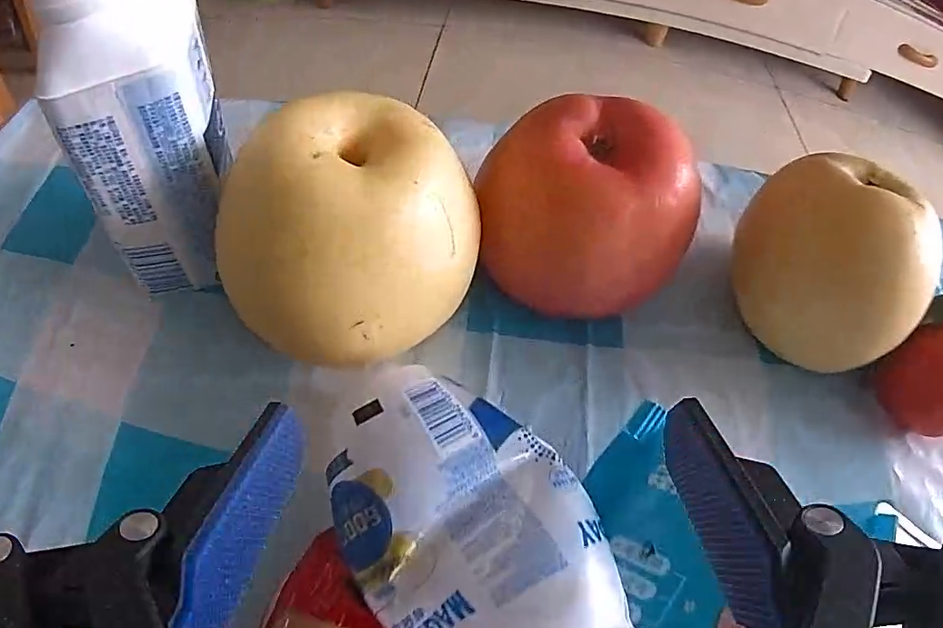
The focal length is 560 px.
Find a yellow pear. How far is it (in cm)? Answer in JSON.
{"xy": [346, 226], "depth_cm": 13.2}
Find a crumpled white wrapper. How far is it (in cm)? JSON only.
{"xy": [476, 553], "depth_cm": 11.4}
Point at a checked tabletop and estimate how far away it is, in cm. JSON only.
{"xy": [31, 353], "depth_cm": 16.1}
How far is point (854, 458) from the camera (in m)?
0.169
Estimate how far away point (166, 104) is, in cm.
12.6
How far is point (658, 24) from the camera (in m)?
1.144
